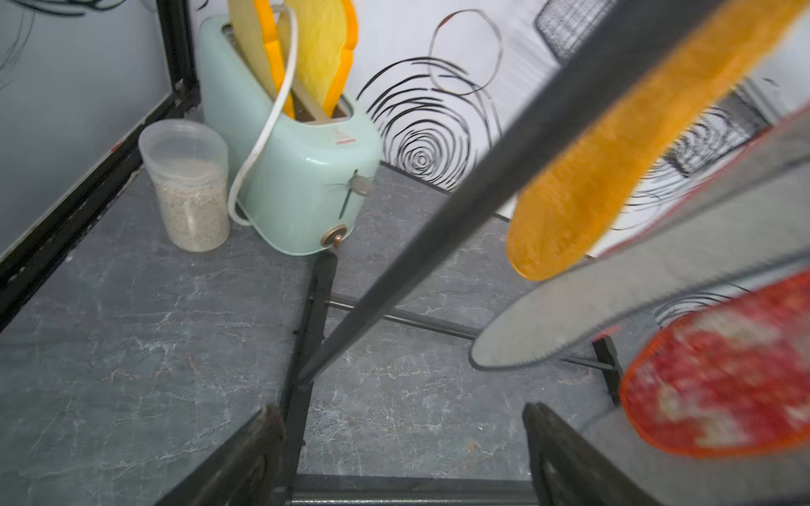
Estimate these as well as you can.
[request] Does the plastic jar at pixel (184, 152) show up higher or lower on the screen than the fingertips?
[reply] Higher.
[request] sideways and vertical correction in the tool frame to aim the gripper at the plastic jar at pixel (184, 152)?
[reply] Left by 19.8 cm, up by 5.1 cm.
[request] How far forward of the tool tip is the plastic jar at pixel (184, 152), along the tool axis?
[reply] Roughly 20.6 cm.
